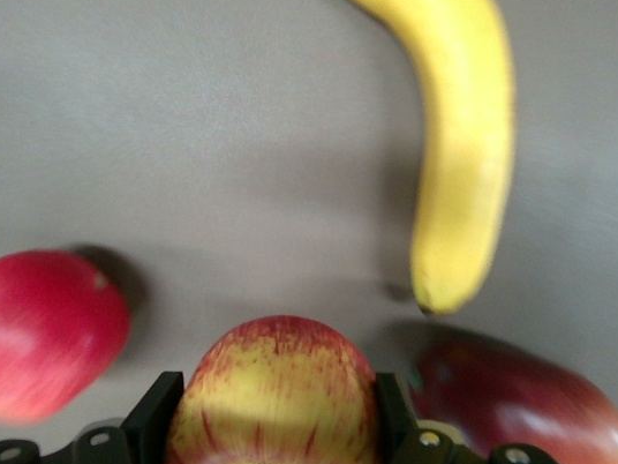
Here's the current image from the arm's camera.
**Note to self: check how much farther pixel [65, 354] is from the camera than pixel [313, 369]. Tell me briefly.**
About 5 cm.

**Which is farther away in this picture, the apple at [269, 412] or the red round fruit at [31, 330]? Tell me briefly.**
The red round fruit, by depth.

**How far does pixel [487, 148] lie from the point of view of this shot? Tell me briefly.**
About 20 cm from the camera.

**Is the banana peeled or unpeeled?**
The banana is unpeeled.

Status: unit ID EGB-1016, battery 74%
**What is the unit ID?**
The unit ID is EGB-1016.

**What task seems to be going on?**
Picking up fruit

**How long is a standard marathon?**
About 42.2 kilometres

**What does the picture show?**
A close-up view from a gripper shows a yellow banana and several reddish fruits on a plain grey surface, with one red and yellow fruit between the black jaws.

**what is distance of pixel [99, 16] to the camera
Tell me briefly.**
22 cm.

